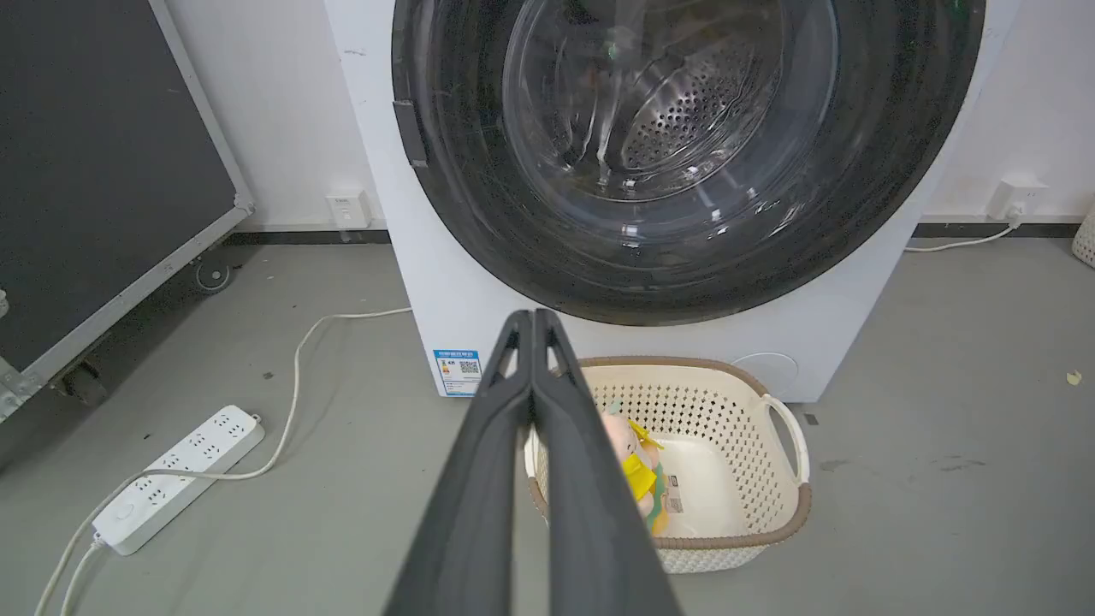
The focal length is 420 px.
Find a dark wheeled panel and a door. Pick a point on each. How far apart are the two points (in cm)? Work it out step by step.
Dark wheeled panel: at (95, 172), depth: about 70.8 cm
Door: at (479, 215), depth: about 44.6 cm
Gap across the image: about 75.1 cm
Depth gap = 70.8 - 44.6 = 26.2 cm
Distance = sqrt(gap across the image^2 + depth gap^2) = sqrt(75.1^2 + 26.2^2) = 79.5 cm
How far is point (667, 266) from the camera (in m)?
0.466
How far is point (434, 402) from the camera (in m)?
0.733
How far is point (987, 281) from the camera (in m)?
0.894
